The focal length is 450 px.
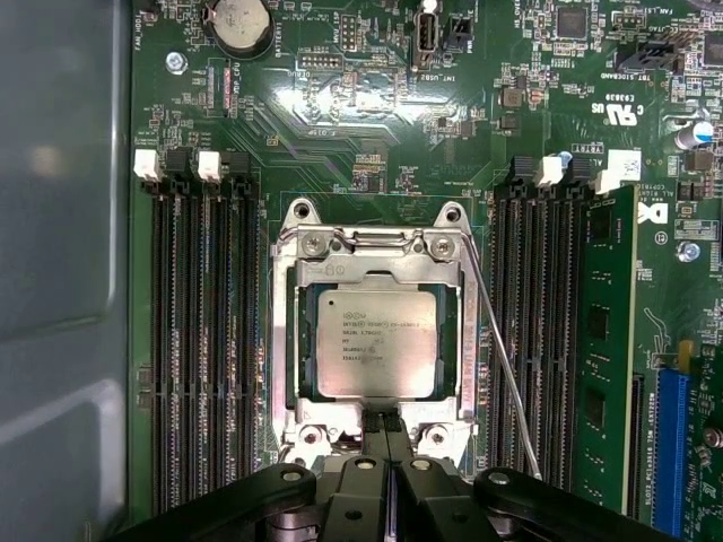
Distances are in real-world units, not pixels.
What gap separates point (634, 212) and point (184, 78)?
0.532 ft

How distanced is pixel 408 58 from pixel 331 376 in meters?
0.122

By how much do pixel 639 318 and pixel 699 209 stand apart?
0.049 m

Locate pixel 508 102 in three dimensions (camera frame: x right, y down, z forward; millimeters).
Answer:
(57, -67, 169)

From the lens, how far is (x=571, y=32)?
171 millimetres

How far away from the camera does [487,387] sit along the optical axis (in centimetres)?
17.2

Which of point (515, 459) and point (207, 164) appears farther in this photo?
point (515, 459)

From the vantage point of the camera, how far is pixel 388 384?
0.163 metres

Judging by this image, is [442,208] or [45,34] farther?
[442,208]

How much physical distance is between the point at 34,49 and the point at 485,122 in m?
0.144

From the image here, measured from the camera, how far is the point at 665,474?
0.172m

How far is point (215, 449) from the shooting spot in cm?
16.7

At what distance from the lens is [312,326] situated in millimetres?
163

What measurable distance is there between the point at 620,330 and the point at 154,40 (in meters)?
0.193

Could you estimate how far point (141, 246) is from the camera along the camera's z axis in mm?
164

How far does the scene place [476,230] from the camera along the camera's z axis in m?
0.171

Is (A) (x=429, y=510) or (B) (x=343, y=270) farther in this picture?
(B) (x=343, y=270)

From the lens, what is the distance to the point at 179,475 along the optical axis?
0.166m

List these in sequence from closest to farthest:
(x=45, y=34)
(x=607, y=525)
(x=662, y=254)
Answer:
(x=607, y=525) → (x=45, y=34) → (x=662, y=254)

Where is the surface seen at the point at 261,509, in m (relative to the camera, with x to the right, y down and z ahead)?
(-0.021, 0.049, 0.094)

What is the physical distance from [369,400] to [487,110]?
11.8 cm

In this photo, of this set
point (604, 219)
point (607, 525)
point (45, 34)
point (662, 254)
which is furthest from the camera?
point (662, 254)

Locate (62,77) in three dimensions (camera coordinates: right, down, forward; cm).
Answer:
(-8.6, -5.9, 12.9)
